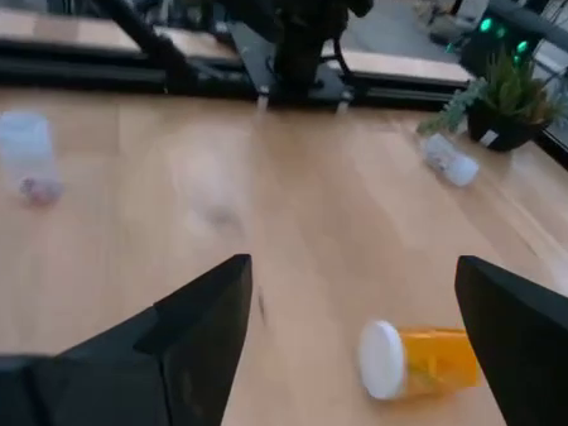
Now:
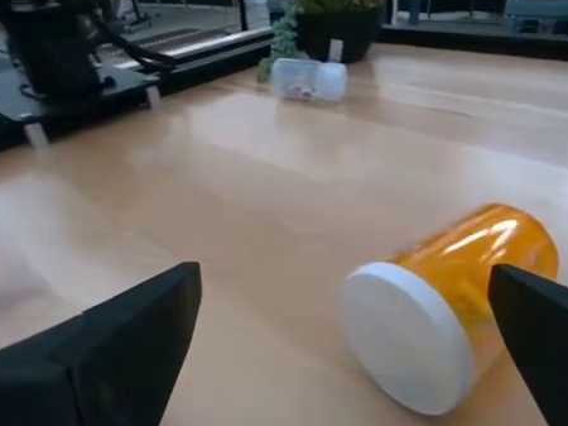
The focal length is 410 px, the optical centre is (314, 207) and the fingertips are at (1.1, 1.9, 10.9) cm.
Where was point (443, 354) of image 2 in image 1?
[392, 380]
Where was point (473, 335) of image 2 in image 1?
[409, 382]
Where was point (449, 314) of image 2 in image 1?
[403, 368]
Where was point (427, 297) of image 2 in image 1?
[398, 355]
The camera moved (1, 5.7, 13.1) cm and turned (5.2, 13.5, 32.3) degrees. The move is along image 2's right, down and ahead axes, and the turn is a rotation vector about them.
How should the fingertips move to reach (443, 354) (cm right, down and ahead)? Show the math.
Match in image 1: (392, 380)
Lens distortion: small
Corrected for the turn = (392, 380) rotated by (-5.2, -13.5, -32.3) degrees = (390, 372)
Parallax in x = 390 - 443 = -53 px
Pixels from centre = 390 - 314 = 76 px
Depth = (focal length * move right - pixels from centre * move ahead) / parallax = (410 * 1 - 76 * 13.1) / (-53) = (410 - 995.6) / (-53) = -585.6 / (-53) = 11.0 cm
Right of the camera = (x - centre x) * depth / focal length = (443 - 314) * 11.0 / 410 = 3.5 cm
Down from the camera = (y - centre y) * depth / focal length = (354 - 207) * 11.0 / 410 = 3.9 cm
From the fingertips = (right, down, depth) - fingertips = (3.5, 3.9, 11.0) - (1.1, 1.9, 10.9) = (2.4, 2.0, 0.1) cm
Between the fingers? no
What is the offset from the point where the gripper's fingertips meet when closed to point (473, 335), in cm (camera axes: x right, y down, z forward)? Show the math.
Match in image 1: (409, 382)
Lens distortion: small
Corrected for the turn = (409, 382) rotated by (-5.2, -13.5, -32.3) degrees = (404, 364)
Parallax in x = 404 - 473 = -69 px
Pixels from centre = 404 - 314 = 90 px
Depth = (focal length * move right - pixels from centre * move ahead) / parallax = (410 * 1 - 90 * 13.1) / (-69) = (410 - 1179) / (-69) = -769 / (-69) = 11.1 cm
Right of the camera = (x - centre x) * depth / focal length = (473 - 314) * 11.1 / 410 = 4.3 cm
Down from the camera = (y - centre y) * depth / focal length = (335 - 207) * 11.1 / 410 = 3.5 cm
From the fingertips = (right, down, depth) - fingertips = (4.3, 3.5, 11.1) - (1.1, 1.9, 10.9) = (3.2, 1.6, 0.2) cm
Between the fingers? maybe
